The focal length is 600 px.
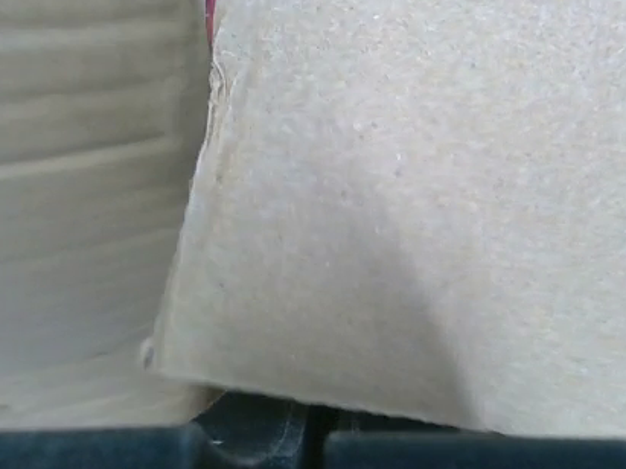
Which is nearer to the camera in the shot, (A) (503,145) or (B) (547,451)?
(B) (547,451)

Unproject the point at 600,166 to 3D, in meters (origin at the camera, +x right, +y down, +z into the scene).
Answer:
(0.041, -0.010, 0.081)

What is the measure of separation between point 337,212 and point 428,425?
0.031 m

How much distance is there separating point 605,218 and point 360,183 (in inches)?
1.39

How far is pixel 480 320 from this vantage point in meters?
0.083

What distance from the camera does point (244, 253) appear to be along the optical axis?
82 millimetres

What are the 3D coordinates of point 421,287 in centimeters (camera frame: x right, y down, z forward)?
(1.5, 0.7, 8.3)

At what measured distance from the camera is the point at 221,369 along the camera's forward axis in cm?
8.3

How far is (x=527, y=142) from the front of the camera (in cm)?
8.1

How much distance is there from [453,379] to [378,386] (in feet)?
0.035

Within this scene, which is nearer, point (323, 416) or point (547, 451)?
point (547, 451)

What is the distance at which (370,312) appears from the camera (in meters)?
0.083

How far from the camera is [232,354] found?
8.3 cm

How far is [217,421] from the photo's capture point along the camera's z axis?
0.083 meters

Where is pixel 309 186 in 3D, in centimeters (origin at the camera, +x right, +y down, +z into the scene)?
(0.0, -0.6, 8.2)

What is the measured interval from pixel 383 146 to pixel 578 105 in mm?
28

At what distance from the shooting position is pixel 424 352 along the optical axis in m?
0.083

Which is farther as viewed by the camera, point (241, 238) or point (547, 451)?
point (241, 238)

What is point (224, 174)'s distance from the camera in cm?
8.1

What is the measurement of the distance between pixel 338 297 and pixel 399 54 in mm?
34
